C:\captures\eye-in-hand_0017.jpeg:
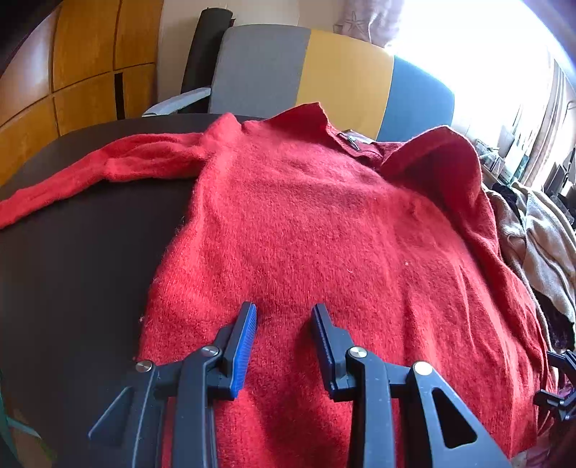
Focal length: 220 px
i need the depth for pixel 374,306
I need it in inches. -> Approximately 5.0 in.
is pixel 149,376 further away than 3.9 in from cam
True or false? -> False.
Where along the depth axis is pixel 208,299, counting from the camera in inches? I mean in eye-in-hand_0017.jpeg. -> Approximately 4.6 in.
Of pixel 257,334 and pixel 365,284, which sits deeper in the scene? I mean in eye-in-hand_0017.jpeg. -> Pixel 365,284.
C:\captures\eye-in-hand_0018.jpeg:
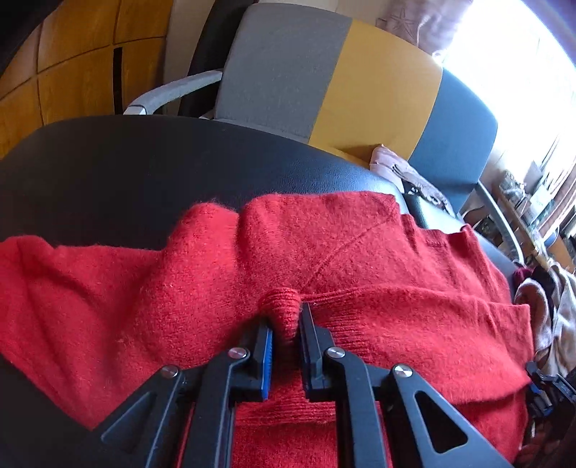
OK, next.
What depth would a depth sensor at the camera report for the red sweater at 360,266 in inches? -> Approximately 6.0 in.
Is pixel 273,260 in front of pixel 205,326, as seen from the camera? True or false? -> False.
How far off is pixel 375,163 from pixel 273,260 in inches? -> Approximately 27.6 in.
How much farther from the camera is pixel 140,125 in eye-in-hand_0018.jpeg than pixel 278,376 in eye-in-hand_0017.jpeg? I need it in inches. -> 5.3 in.
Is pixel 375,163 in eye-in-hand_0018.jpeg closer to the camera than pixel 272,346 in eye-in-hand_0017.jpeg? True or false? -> False.
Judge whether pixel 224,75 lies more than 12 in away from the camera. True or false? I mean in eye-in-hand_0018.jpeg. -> True.
